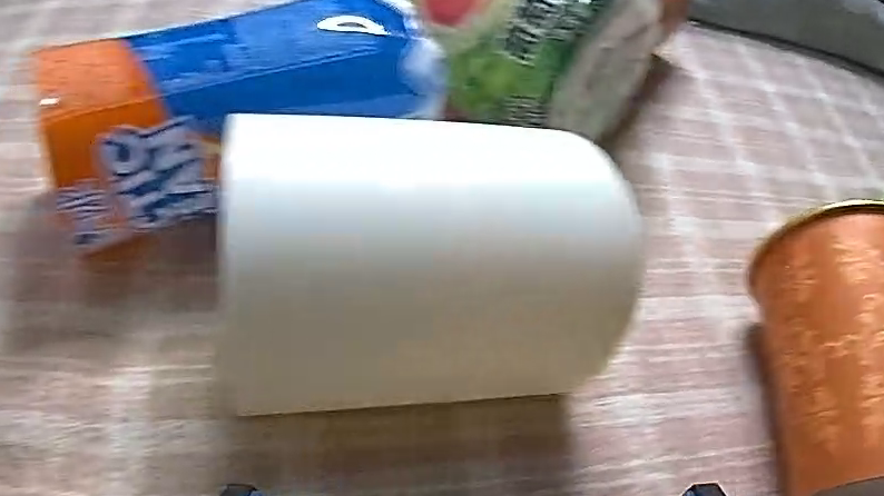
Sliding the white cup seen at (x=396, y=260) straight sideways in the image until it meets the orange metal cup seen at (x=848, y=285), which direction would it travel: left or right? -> Right
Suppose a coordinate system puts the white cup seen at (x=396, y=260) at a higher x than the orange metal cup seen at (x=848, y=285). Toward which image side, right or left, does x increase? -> Left
